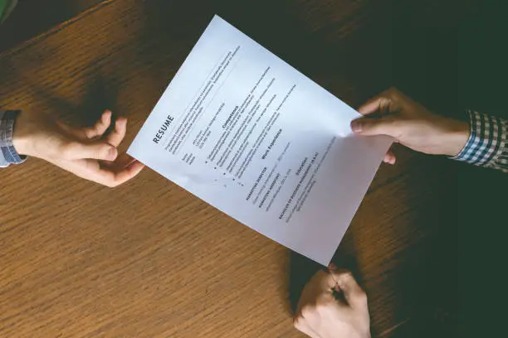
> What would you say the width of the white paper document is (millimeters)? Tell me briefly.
240 mm or so.
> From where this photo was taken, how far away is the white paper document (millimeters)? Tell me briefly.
Roughly 783 mm from the viewpoint.
